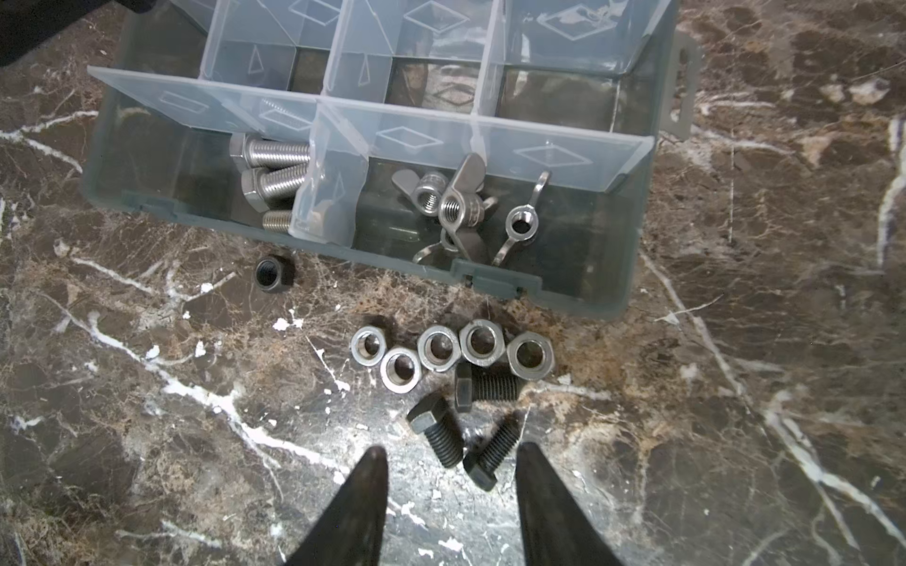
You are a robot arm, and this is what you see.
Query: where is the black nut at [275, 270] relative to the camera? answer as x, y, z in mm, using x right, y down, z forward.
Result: [-116, -6, 207]
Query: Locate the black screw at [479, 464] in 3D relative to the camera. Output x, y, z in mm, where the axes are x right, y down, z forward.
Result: [14, 90, 165]
